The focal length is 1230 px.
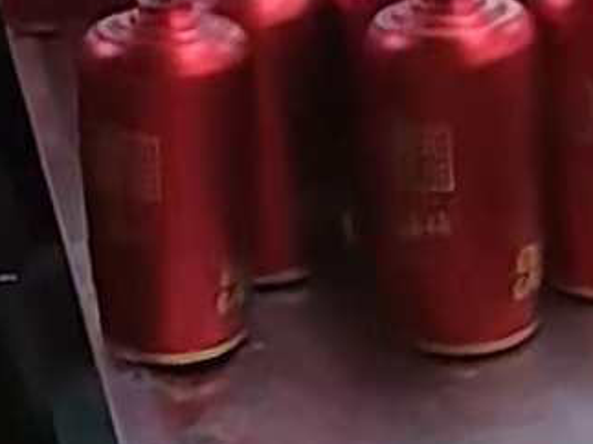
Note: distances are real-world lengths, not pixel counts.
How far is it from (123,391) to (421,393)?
0.484 feet

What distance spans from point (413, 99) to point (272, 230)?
0.434ft

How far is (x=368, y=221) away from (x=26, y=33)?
0.607 metres

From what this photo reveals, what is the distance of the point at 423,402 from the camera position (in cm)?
58.4

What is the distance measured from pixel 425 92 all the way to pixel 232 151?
113 mm

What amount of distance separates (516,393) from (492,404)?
1.3 centimetres

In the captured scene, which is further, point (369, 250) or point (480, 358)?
point (369, 250)

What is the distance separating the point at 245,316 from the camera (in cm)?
65.1

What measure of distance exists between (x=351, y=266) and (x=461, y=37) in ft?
0.548

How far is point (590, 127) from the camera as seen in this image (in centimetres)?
61.5

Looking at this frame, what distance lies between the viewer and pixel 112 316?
68.4 centimetres

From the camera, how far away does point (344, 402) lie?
1.976 feet

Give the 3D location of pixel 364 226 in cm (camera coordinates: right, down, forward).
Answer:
(3.8, 0.3, 67.9)

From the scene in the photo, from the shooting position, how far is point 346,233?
0.690m

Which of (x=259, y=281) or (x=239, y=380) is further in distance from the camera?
(x=259, y=281)

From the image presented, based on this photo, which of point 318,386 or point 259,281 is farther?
point 259,281

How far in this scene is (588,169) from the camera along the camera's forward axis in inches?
24.59

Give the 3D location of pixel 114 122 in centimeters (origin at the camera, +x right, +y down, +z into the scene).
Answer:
(-9.2, -5.1, 63.1)

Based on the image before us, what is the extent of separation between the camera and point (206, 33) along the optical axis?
2.000ft

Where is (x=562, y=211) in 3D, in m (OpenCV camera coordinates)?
(0.137, -0.005, 0.628)

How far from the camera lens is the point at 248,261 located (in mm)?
657
